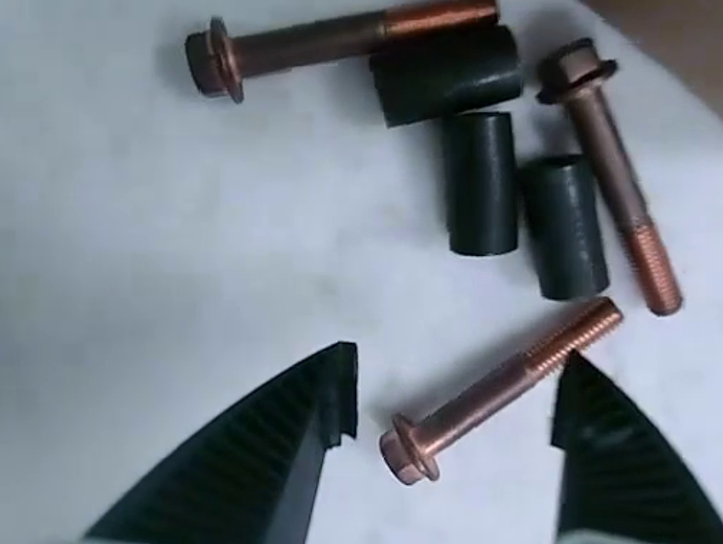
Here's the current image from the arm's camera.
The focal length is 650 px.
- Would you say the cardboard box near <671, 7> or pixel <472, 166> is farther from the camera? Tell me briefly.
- Pixel <472, 166>.
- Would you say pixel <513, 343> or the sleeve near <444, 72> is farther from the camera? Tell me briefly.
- Pixel <513, 343>.
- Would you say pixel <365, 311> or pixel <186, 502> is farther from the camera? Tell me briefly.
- Pixel <365, 311>.
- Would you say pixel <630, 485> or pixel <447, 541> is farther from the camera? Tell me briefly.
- Pixel <447, 541>.
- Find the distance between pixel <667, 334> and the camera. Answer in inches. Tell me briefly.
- Looks like 7.0 inches.
